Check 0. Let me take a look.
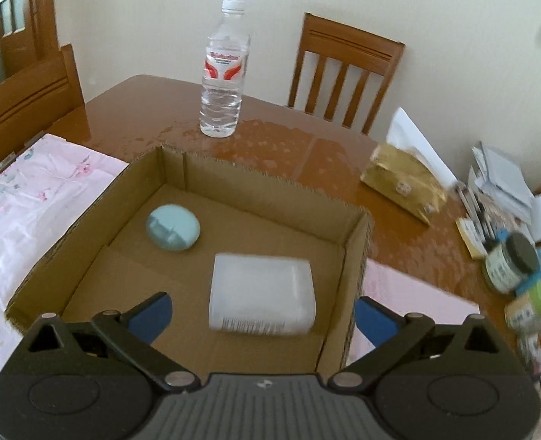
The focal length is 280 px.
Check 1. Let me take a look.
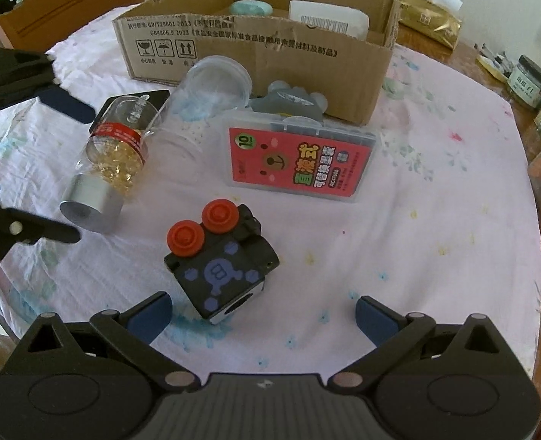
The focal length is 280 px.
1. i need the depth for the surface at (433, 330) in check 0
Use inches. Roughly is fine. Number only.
3
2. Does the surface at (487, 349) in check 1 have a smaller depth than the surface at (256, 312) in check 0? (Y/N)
Y
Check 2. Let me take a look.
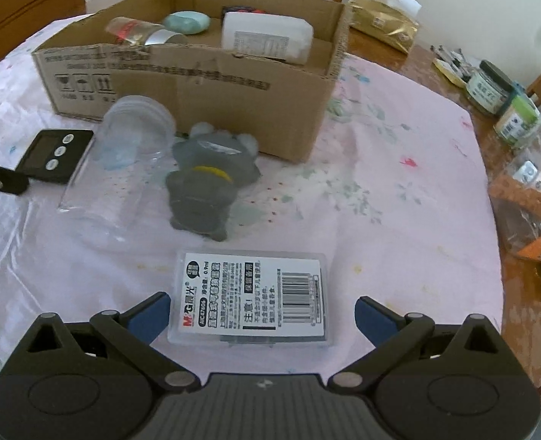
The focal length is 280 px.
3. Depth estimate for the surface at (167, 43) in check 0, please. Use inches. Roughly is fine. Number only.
45
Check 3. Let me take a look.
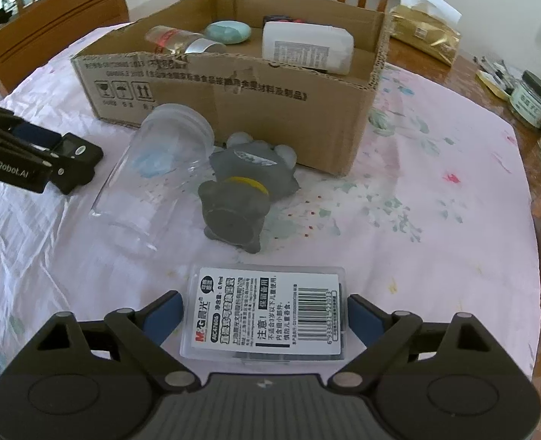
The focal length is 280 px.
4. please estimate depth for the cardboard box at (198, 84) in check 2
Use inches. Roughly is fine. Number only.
6
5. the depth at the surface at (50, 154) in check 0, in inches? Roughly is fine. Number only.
14
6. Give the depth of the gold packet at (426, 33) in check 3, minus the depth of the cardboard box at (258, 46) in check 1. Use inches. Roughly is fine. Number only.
6
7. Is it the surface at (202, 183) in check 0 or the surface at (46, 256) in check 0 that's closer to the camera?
surface at (46, 256) in check 0
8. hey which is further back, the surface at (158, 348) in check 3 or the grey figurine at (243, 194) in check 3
grey figurine at (243, 194) in check 3
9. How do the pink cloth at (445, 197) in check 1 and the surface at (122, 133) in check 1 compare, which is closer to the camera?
surface at (122, 133) in check 1
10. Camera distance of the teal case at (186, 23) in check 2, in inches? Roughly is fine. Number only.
10
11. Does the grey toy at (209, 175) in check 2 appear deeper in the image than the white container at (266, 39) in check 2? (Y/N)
N
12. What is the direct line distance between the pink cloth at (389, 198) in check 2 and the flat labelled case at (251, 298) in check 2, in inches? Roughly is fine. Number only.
5
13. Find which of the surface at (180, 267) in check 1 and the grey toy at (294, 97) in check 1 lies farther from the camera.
grey toy at (294, 97) in check 1
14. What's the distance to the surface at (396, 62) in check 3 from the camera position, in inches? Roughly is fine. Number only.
13
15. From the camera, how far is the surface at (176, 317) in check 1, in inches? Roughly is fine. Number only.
6
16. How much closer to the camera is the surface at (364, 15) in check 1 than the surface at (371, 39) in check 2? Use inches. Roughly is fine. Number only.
6
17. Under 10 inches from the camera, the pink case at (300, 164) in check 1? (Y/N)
Y
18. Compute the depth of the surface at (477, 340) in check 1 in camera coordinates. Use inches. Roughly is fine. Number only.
3
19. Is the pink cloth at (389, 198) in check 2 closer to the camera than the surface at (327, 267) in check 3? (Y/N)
N
